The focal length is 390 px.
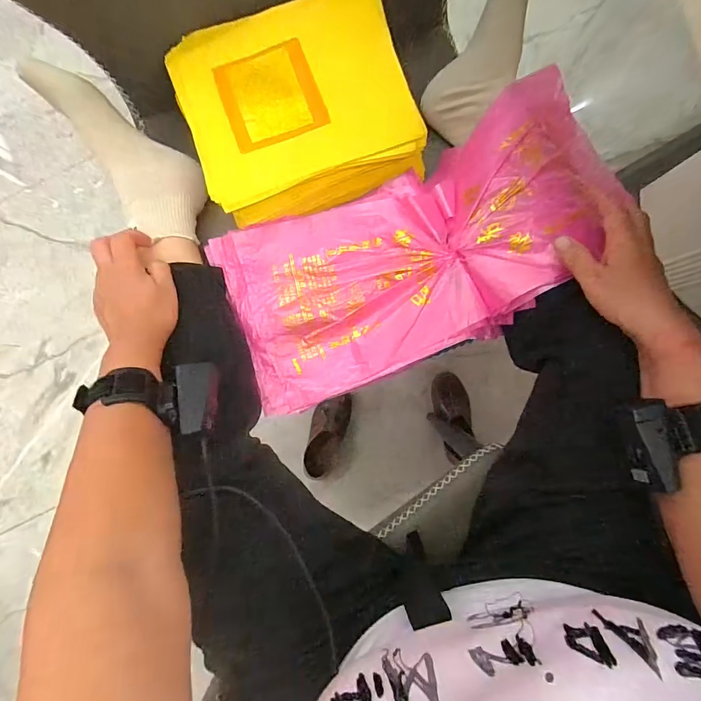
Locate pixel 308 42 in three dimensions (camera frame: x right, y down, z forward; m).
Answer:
(-0.046, -0.333, 0.421)

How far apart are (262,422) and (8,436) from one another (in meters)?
0.662

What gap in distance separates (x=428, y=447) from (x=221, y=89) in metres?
0.776

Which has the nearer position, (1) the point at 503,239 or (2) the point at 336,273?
(1) the point at 503,239

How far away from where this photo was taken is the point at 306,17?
1.379 ft

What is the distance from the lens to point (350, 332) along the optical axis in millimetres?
461

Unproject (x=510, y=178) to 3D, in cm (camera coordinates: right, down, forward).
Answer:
(17.1, -18.4, 41.6)

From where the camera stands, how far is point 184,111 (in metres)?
0.424

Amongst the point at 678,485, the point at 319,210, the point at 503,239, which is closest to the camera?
the point at 678,485

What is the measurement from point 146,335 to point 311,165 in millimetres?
250

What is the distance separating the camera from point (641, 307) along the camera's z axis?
31.2 cm

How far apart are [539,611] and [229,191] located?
45.2 cm

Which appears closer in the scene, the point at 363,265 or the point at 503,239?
the point at 503,239

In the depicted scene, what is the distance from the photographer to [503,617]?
0.241m

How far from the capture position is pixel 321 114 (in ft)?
1.379

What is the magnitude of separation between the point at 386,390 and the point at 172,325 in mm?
656

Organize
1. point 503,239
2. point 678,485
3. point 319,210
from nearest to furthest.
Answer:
point 678,485
point 503,239
point 319,210

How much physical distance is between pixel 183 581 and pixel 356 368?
271 millimetres

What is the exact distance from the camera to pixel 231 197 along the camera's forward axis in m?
0.423

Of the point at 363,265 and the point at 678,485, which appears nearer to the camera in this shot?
the point at 678,485

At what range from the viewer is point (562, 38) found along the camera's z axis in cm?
107.2

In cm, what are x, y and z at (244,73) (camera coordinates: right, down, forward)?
(-11.5, -30.0, 42.2)

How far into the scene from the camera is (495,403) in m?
0.937
